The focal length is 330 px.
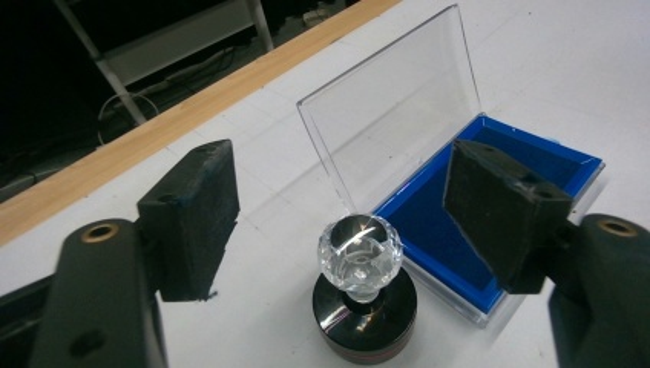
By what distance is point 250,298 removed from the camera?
20.2 cm

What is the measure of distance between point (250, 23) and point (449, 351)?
1868 mm

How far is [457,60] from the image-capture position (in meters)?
0.238

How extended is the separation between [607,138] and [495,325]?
175mm

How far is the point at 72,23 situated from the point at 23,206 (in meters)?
1.264

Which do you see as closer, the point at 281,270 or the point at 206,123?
the point at 281,270

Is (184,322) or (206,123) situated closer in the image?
(184,322)

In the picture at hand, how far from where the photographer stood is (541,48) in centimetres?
33.3

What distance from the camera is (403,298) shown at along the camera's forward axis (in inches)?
6.45

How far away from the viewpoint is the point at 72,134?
1.412 m

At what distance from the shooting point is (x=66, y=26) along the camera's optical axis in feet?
4.016

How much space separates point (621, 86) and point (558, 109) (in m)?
0.061

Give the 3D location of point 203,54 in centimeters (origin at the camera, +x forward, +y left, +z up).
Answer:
(174.2, 64.4, 68.4)

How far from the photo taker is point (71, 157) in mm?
1452

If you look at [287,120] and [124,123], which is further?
[124,123]

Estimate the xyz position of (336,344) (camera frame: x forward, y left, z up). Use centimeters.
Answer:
(15.6, -0.5, -7.5)

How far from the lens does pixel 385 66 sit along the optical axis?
202mm
